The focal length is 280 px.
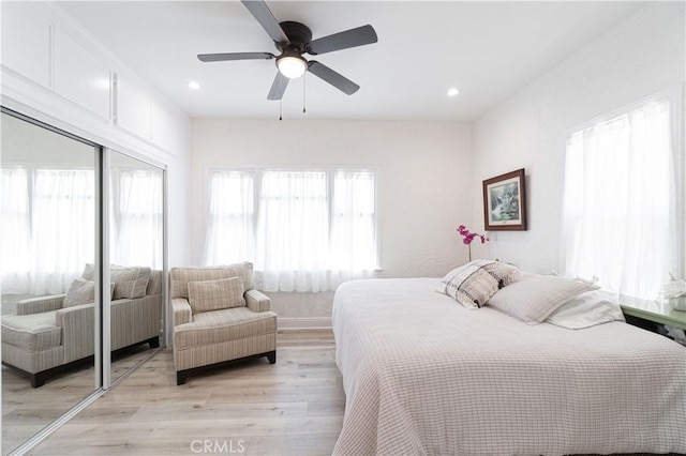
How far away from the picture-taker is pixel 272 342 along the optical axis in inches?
108

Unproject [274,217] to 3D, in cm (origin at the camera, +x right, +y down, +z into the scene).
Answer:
(-89, -13, 369)

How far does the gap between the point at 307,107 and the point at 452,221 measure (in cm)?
239

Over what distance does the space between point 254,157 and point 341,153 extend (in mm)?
1139

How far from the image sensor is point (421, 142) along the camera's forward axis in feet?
12.6

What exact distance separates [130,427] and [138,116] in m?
2.53

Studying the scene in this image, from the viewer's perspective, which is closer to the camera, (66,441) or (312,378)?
(66,441)

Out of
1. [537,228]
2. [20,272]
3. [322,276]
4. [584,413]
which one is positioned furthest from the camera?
[322,276]

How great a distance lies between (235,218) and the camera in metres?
3.69

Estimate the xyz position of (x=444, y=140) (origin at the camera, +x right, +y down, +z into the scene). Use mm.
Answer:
(1381, -1191, 3850)

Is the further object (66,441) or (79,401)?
(79,401)

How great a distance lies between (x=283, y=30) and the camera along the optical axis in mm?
1871

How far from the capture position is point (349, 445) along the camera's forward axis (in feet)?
3.87

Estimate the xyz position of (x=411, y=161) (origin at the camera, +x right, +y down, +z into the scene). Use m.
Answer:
(0.92, -0.91, 3.83)

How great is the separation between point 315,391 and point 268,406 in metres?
0.38

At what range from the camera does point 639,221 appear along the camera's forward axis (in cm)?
181

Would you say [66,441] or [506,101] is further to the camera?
[506,101]

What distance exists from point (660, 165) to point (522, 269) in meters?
1.43

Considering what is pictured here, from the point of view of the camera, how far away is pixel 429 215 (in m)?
3.84

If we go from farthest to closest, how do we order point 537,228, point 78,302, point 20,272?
point 537,228 > point 78,302 > point 20,272

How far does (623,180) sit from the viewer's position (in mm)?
1918

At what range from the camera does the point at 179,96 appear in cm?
305

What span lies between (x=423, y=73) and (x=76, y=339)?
139 inches
